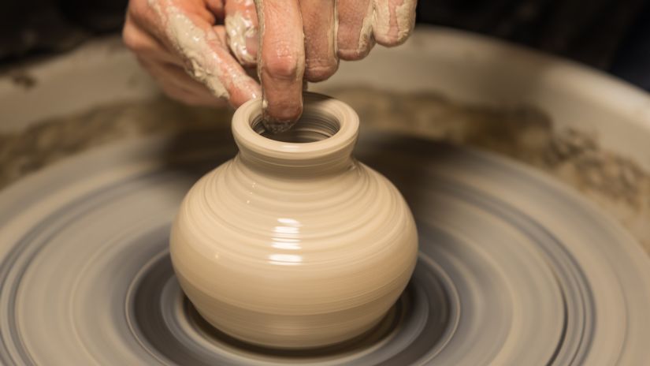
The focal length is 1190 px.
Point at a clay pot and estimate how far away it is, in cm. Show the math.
Pixel: (293, 235)
Opposite edges: (243, 339), (352, 110)
Span in the image = √((352 - 243)² + (339 - 110)²) = 254 px
Physical span ≈ 10.3 cm
Distance from the camera = focal length × physical span / span in the image = 1190 × 10.3 / 254 = 48.3 cm
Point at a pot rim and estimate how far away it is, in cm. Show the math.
Pixel: (298, 147)
Opposite edges: (233, 133), (358, 125)
Span in the image = √((358 - 233)² + (133 - 125)²) = 125 px
Physical span ≈ 5.1 cm
Distance from the camera = focal length × physical span / span in the image = 1190 × 5.1 / 125 = 48.6 cm
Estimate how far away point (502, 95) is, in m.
0.703
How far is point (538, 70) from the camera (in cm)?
67.6
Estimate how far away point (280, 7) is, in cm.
47.7
